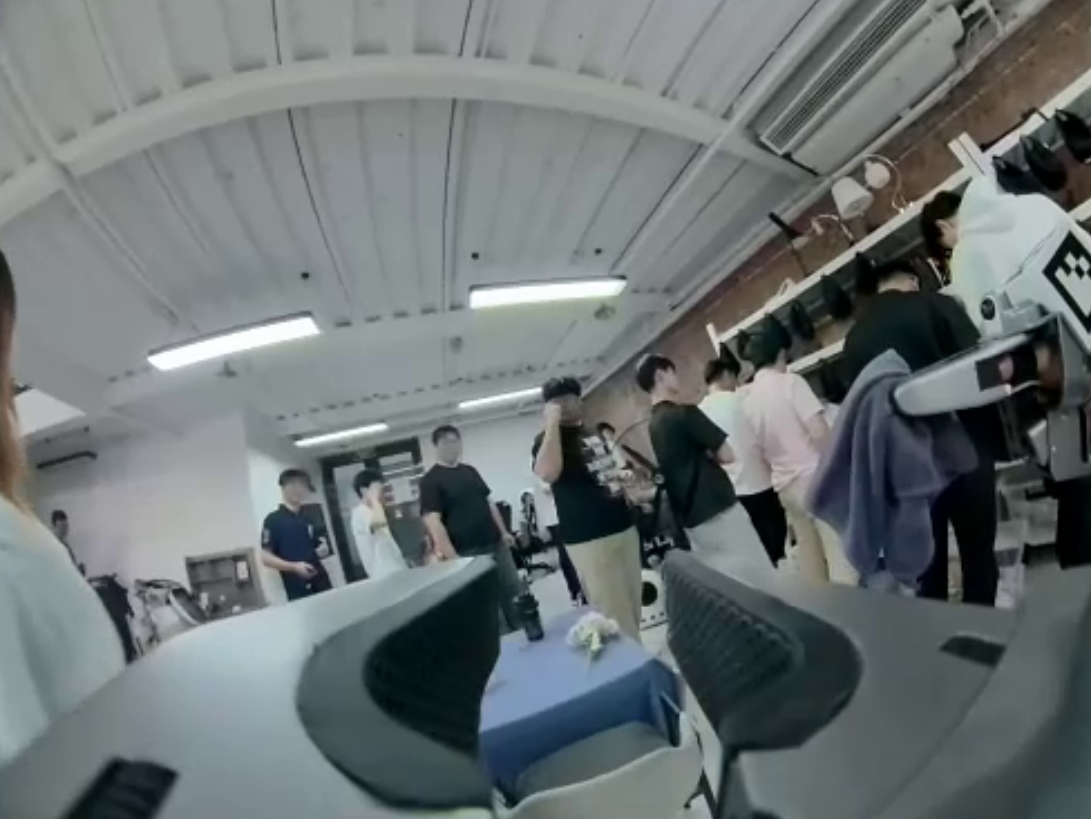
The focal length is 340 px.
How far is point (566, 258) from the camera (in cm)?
268.4
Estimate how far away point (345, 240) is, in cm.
168.5
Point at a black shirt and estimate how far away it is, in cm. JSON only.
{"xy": [687, 441], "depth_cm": 149.9}
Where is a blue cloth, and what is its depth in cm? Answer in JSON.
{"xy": [548, 697], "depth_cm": 76.1}
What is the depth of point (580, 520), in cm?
152.6
